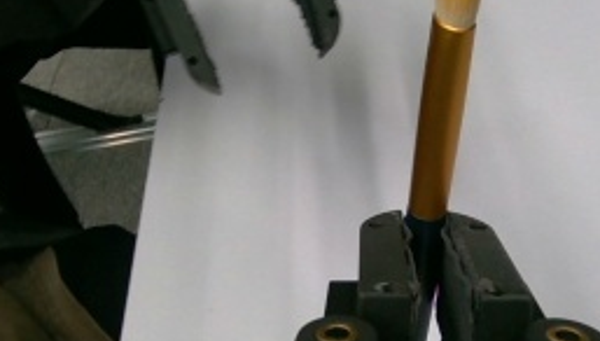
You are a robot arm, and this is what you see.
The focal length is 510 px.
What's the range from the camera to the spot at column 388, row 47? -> 33.3 cm
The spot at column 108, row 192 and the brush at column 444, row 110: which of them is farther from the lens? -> The spot at column 108, row 192
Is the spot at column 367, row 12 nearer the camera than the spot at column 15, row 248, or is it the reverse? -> The spot at column 367, row 12
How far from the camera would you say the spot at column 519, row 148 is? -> 25.9 cm
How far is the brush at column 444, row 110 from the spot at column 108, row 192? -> 120.1 cm
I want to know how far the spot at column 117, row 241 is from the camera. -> 40.5 cm
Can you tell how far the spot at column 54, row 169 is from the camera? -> 129.6 cm
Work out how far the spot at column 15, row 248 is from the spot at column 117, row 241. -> 8.4 cm
